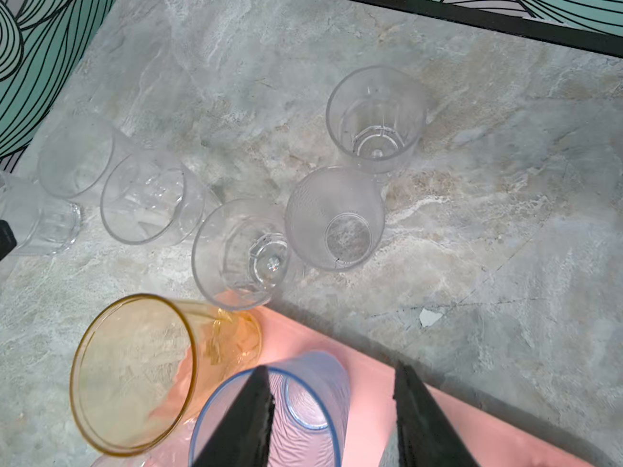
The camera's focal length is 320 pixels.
Gripper's leading side when heading for the white scrap seen at x=427, y=317, camera view: left or right?
Right
If you stood beside the camera facing the same way as the lens, which side is the white scrap seen at x=427, y=317 on, right or left?
Right
